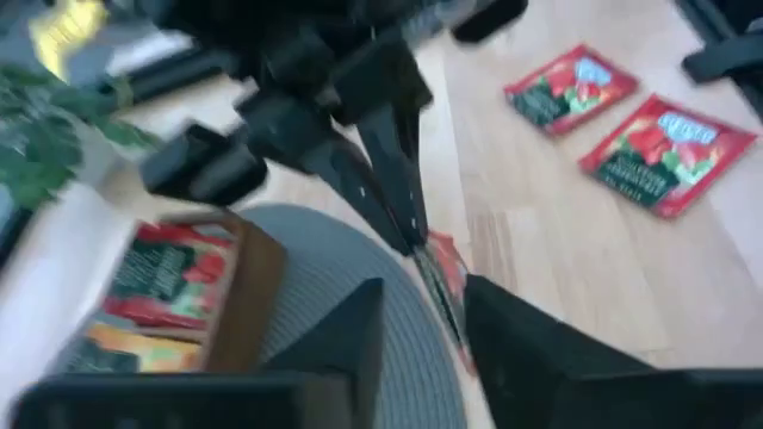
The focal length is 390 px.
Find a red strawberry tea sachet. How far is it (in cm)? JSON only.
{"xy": [165, 286], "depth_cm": 25.4}
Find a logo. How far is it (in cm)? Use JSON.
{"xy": [684, 130], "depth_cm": 24.6}
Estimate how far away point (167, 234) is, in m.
0.268
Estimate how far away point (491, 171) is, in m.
0.292
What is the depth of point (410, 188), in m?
0.155
